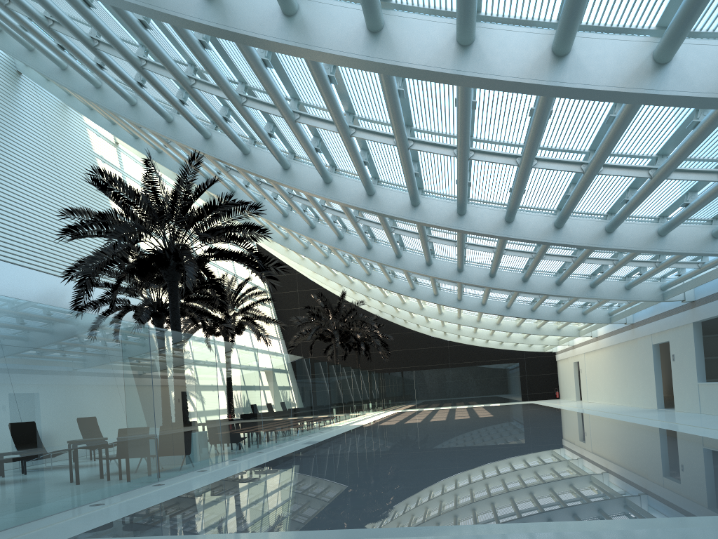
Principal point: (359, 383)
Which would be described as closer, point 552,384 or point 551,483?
point 551,483

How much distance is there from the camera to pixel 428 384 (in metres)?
41.9

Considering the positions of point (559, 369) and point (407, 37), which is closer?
point (407, 37)

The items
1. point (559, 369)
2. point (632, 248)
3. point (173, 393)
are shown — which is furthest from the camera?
point (559, 369)

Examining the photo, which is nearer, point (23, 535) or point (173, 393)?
point (23, 535)

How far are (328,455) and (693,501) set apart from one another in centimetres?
833

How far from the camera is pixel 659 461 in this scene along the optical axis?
8.83 metres

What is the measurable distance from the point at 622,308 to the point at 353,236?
9.99 metres

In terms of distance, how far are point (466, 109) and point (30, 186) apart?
1697cm

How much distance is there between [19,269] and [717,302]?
63.1 ft

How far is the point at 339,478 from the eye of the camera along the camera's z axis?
9.40 meters

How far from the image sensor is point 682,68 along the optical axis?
5.90 m

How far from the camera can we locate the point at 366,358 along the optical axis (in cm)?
4387

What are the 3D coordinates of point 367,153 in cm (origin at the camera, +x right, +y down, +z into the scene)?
(16, -425, 1130)

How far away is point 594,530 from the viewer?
499 cm

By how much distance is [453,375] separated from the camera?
41.6m

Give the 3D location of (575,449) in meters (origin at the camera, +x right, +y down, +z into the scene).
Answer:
(3.93, 1.20, 11.12)

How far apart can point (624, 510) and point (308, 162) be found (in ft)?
32.6

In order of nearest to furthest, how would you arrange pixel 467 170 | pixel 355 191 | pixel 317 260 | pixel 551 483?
pixel 551 483, pixel 467 170, pixel 355 191, pixel 317 260

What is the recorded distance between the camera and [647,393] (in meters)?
22.3

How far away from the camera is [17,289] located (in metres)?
17.4

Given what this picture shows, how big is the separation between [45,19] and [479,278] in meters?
12.2

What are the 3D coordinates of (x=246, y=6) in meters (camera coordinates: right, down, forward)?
(-1.22, -4.07, 6.61)
